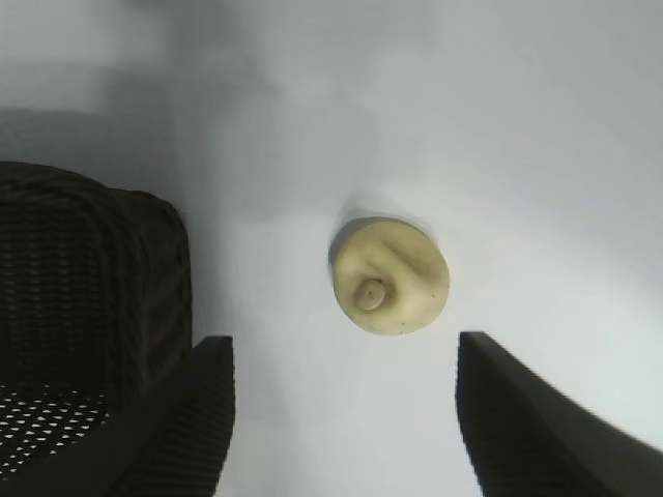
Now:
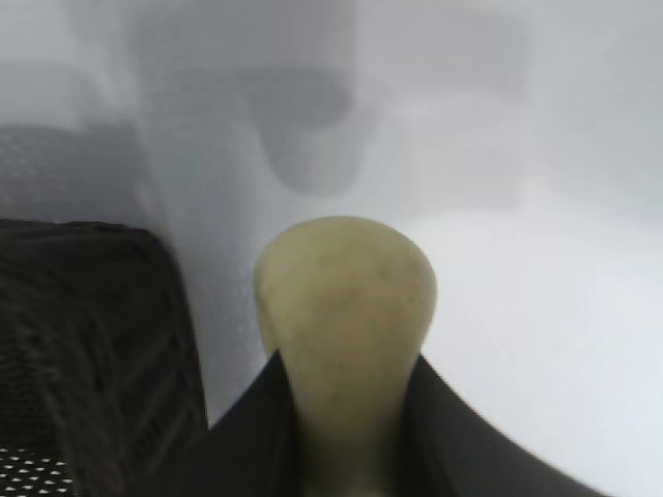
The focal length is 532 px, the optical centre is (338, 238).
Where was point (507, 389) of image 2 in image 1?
[440, 341]
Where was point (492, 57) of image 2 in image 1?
[440, 87]
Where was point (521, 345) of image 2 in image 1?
[452, 305]
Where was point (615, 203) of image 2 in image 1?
[522, 198]
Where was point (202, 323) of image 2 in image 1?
[198, 284]
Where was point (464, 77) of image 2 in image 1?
[420, 100]
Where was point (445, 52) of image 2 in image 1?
[407, 81]
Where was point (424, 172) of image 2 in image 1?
[387, 168]
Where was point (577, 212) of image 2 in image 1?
[495, 204]
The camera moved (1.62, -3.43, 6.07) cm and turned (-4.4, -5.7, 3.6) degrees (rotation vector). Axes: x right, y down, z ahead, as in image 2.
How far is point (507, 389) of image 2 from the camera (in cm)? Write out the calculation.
In image 1: (440, 341)
Lens distortion: small
Without the rotation = (440, 341) rotated by (4.4, 5.7, -3.6) degrees = (500, 293)
Shift in y = 293 - 389 = -96 px
Pixels from centre = 293 - 238 = 55 px
Depth = (focal length * move down - pixels from centre * move ahead) / shift = (532 * (-3.43) - 55 * 6.07) / (-96) = (-1824.76 - 333.85) / (-96) = -2158.61 / (-96) = 22.5 cm
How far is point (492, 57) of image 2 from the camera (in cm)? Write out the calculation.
In image 1: (440, 87)
Lens distortion: small
Without the rotation = (440, 87) rotated by (4.4, 5.7, -3.6) degrees = (488, 29)
Shift in y = 29 - 57 = -28 px
Pixels from centre = 29 - 238 = -209 px
Depth = (focal length * move down - pixels from centre * move ahead) / shift = (532 * (-3.43) - (-209) * 6.07) / (-28) = (-1824.76 - (-1268.63)) / (-28) = -556.13 / (-28) = 19.9 cm
